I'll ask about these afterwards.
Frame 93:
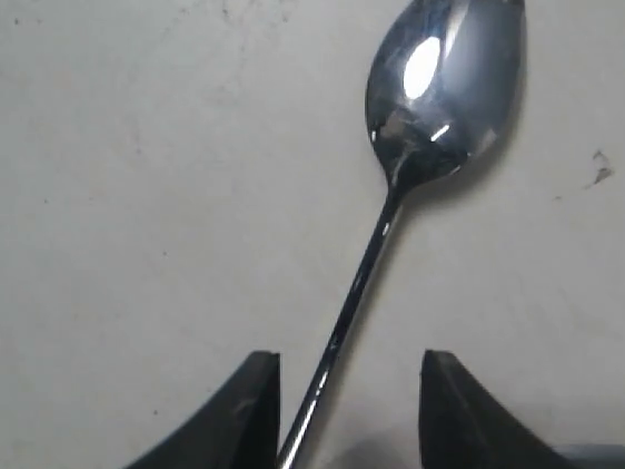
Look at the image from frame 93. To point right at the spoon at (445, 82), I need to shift 2.5 centimetres to the right and 6.1 centimetres up.
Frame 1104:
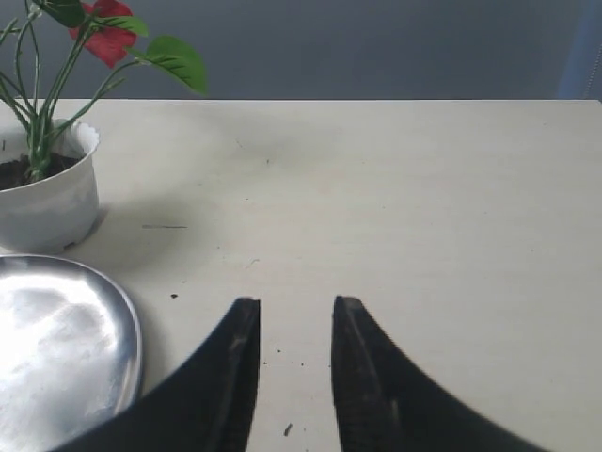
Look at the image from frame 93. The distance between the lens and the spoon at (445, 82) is 14.7 centimetres.
